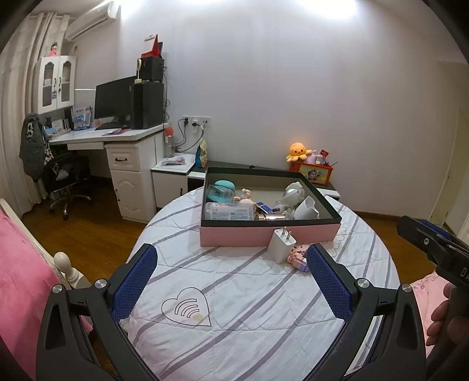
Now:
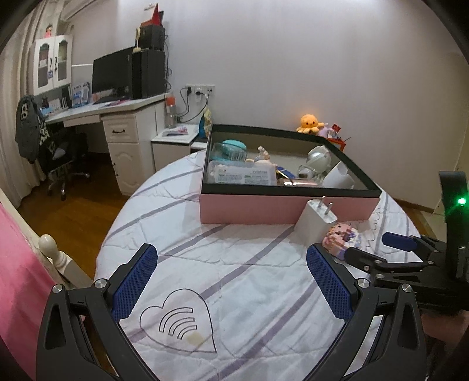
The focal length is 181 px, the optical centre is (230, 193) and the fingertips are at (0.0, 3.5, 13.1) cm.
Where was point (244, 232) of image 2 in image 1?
[230, 252]
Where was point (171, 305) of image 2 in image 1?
[182, 297]
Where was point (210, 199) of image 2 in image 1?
[206, 230]
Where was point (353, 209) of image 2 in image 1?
[316, 233]
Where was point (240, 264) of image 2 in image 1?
[227, 273]
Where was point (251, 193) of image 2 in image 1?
[235, 226]
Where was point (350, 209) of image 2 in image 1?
[312, 233]
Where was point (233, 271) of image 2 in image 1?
[222, 277]
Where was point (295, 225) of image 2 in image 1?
[268, 247]
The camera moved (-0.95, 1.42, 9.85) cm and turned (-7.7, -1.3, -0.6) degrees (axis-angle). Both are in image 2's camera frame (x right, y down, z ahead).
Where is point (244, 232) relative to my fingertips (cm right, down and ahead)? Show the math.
Same point in image 1: (230, 252)
Lens distortion: small
Without the rotation = (230, 252) rotated by (7.7, 1.3, 0.6) degrees = (234, 226)
Parallax in x = 234 - 244 = -10 px
Pixels from centre = 234 - 230 = 4 px
Depth = (focal length * move right - pixels from centre * move ahead) / parallax = (181 * (-0.95) - 4 * 9.85) / (-10) = (-171.95 - 39.4) / (-10) = -211.35 / (-10) = 21.1 cm
Right of the camera: about 1.7 cm
Down from the camera: about 4.7 cm
Offset = (right, down, depth) - fingertips = (1.7, 4.7, 21.1) - (0.0, 3.5, 13.1) = (1.7, 1.2, 8.0) cm
Is that point where the fingertips would close? no
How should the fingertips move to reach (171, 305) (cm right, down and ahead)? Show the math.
Same point in image 1: (182, 297)
Lens distortion: too large to triangulate
Estimated depth: about 13.0 cm
Right of the camera: about -5.1 cm
Down from the camera: about 9.8 cm
Offset = (right, down, depth) - fingertips = (-5.1, 9.8, 13.0) - (0.0, 3.5, 13.1) = (-5.1, 6.3, -0.1) cm
Is that point where the fingertips would close? no
